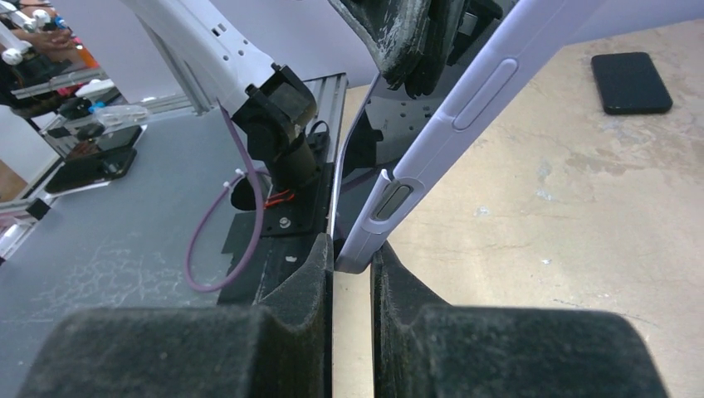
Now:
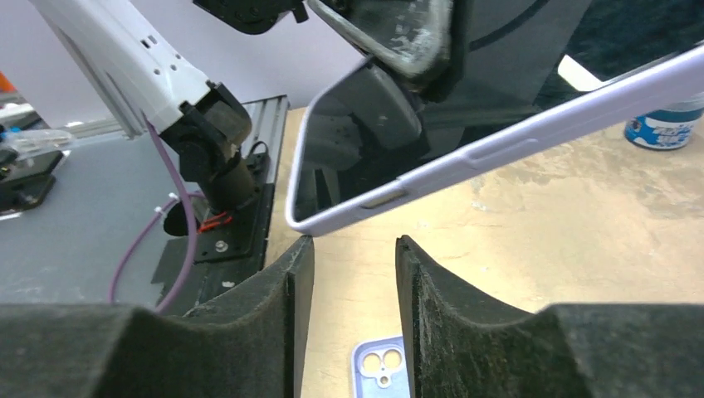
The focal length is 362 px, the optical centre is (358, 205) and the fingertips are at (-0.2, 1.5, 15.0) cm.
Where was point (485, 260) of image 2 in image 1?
[547, 252]
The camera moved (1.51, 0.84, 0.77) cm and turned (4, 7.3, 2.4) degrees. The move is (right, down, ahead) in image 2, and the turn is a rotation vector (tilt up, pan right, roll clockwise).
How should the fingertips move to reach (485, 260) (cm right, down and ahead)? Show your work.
In image 1: (547, 252)
Lens distortion: small, but the parallax is too slight for a reliable depth
Depth: about 35.2 cm
Right of the camera: about 12.4 cm
Down from the camera: about 5.5 cm
From the fingertips = (right, down, depth) - fingertips = (12.4, 5.5, 35.2) - (-0.2, 1.5, 15.0) = (12.6, 4.0, 20.2) cm
Between the fingers? no
